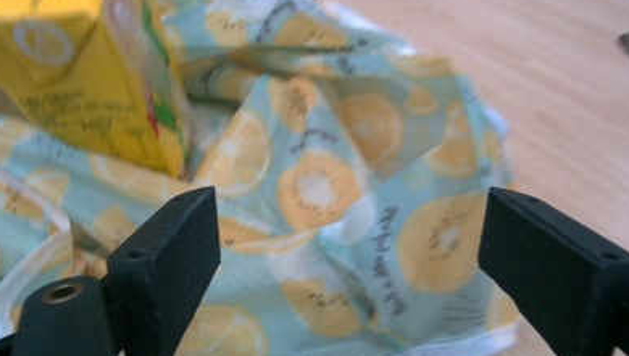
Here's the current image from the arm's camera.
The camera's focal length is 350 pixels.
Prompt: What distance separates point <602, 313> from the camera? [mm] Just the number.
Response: 61

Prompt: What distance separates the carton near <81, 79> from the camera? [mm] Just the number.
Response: 119

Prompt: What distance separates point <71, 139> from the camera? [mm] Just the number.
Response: 139

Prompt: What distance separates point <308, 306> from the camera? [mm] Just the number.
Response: 142

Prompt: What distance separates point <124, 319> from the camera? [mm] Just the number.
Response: 63

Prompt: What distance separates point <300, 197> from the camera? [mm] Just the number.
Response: 181

